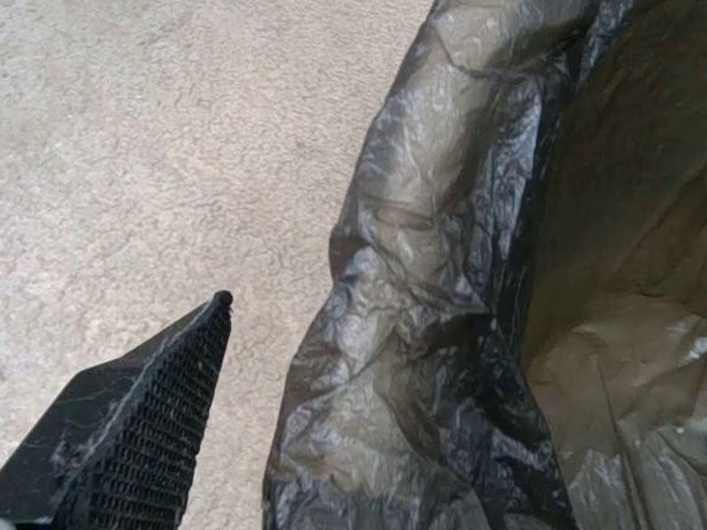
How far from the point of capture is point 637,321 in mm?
296

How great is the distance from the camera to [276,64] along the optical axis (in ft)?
1.420

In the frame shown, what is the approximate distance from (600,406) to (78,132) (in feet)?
1.181

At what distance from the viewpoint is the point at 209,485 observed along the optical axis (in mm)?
346

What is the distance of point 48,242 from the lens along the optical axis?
403 millimetres

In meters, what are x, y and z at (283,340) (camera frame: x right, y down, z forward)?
(-0.041, 0.034, 0.369)

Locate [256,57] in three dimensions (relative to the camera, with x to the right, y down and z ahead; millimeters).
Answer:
(-68, -111, 436)

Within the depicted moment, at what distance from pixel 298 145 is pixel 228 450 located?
15.5cm

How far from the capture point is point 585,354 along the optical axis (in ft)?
1.004

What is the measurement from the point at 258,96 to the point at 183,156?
59 millimetres

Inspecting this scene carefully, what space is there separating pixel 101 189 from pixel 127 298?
63 millimetres

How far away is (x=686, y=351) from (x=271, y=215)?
10.00 inches

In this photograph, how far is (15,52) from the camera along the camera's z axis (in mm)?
453

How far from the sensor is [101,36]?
45.1cm

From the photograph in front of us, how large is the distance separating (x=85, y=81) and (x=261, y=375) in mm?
211

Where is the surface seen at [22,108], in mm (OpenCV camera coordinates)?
(-225, -81, 437)

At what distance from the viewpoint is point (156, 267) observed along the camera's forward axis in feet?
1.284

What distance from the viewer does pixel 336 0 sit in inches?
17.61
